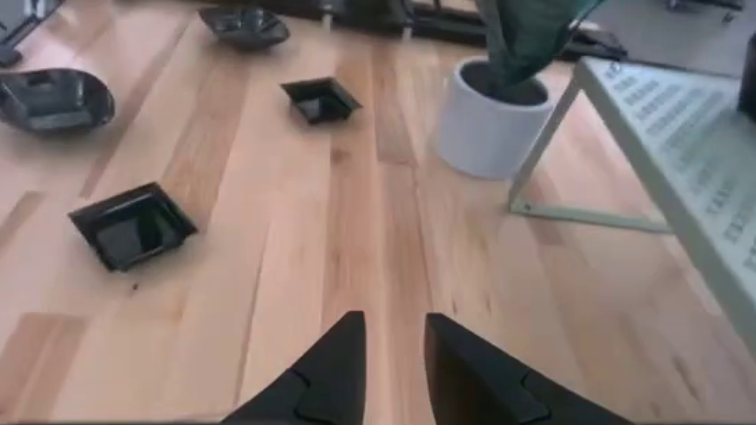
<question>I'd like to know the width of the small square black plate @ column 134, row 225. Reply in plain English.</question>
<answer>It measures about 60 millimeters.</answer>
<question>Which is at less depth: the white pot or the small square black plate @ column 134, row 225? Reply in plain English.</question>
<answer>Going with the small square black plate.</answer>
